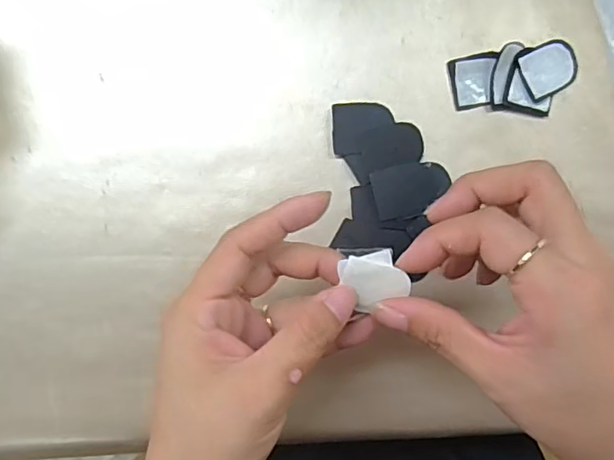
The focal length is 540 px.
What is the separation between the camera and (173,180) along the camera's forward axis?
0.988 feet

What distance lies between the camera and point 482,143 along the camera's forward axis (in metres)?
0.299

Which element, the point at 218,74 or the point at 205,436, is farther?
the point at 218,74

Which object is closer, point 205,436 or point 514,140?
point 205,436

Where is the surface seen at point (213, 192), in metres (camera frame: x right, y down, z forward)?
(-0.052, -0.021, 0.300)

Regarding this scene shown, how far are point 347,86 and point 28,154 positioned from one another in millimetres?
180

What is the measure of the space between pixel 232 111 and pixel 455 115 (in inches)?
4.87

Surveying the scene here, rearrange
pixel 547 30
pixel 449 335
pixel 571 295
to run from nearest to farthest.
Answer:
pixel 571 295 → pixel 449 335 → pixel 547 30

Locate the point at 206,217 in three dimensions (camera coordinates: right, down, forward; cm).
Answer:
(-5.6, -0.7, 29.9)

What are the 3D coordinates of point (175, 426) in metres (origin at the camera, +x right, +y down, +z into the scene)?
(-0.051, 0.076, 0.209)

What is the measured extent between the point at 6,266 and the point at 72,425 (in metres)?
0.097

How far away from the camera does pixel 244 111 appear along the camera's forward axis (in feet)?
0.986

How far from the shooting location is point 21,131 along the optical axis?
301 millimetres

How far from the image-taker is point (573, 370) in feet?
0.639

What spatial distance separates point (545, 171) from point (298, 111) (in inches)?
5.46

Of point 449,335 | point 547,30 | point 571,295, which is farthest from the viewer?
point 547,30

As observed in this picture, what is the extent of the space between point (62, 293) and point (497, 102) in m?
0.264

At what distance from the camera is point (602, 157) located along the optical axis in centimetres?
30.5

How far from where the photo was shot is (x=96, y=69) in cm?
29.9

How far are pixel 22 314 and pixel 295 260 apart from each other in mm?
172

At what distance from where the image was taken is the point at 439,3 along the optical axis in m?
0.297

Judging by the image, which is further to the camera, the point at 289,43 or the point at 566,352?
the point at 289,43

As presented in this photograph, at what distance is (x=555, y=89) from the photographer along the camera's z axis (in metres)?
0.295
